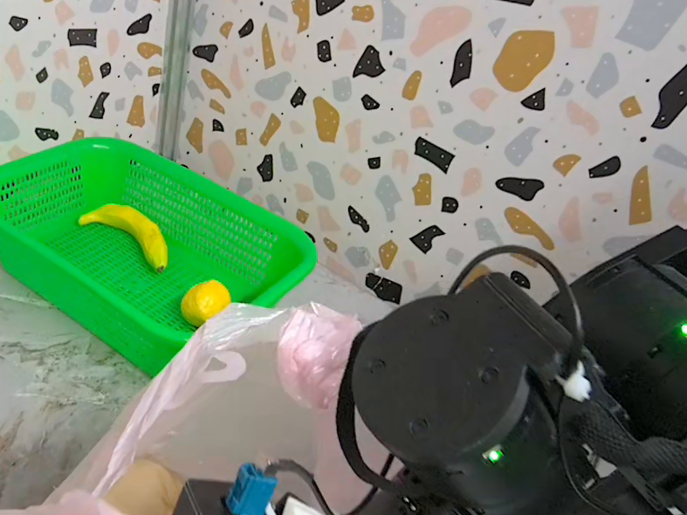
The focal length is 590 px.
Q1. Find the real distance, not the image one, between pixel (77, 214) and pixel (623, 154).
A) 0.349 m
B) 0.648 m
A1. B

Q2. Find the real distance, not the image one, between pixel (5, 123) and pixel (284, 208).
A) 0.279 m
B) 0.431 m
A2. B

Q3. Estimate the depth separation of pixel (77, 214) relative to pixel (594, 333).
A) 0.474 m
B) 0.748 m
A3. A

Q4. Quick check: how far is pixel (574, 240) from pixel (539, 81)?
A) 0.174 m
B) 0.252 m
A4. A

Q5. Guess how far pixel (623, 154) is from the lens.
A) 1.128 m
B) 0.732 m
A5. B

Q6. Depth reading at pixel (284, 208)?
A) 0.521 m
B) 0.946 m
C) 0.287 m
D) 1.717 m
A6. B

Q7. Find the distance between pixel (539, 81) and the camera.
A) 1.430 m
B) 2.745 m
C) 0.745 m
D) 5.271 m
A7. C

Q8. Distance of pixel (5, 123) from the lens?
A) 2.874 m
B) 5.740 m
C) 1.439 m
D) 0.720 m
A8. D

